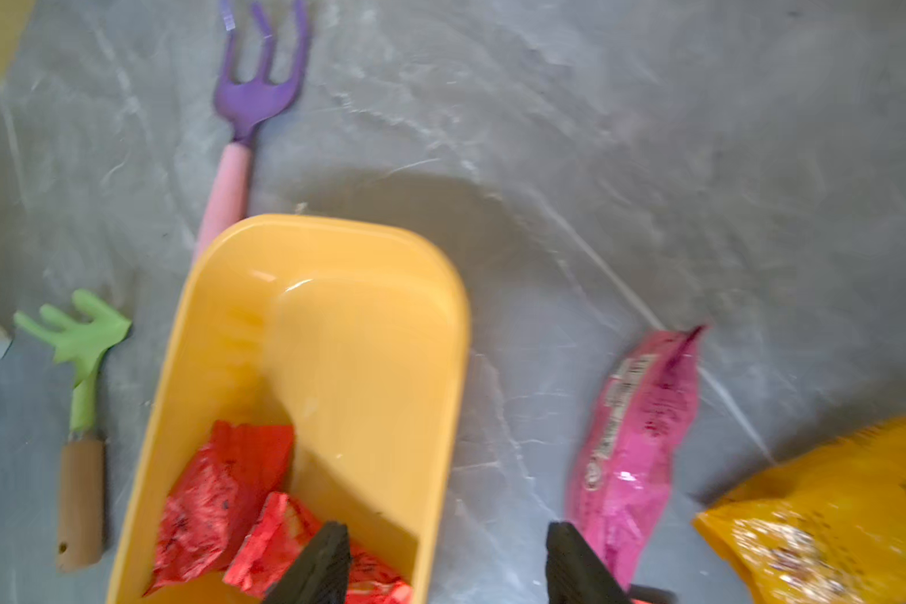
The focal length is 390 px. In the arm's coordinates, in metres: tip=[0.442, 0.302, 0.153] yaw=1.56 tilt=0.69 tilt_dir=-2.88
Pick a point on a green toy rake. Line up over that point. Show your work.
Green toy rake: at (79, 358)
Spot straight below the gripper: (492, 461)
Offset right in the image ≈ -0.320 m
Offset up in the image ≈ 0.062 m
Image right, in the arm's axes = (cos(yaw), sin(yaw)) = (cos(1.56), sin(1.56)) = (0.011, 1.000)
Image up, in the arm's axes = (-sin(yaw), cos(yaw)) = (-1.000, 0.011)
Move = offset right × image right + offset up × image up = -0.320 × (0.011, 1.000) + 0.062 × (-1.000, 0.011) = (-0.066, -0.319) m
Goal = tip + move = (0.442, 0.302) + (-0.066, -0.319) = (0.376, -0.017) m
Distance to move = √((-0.066)² + (-0.319)²) = 0.326 m
Lined up before moving (within 0.02 m)? 0.326 ≥ 0.02, so no
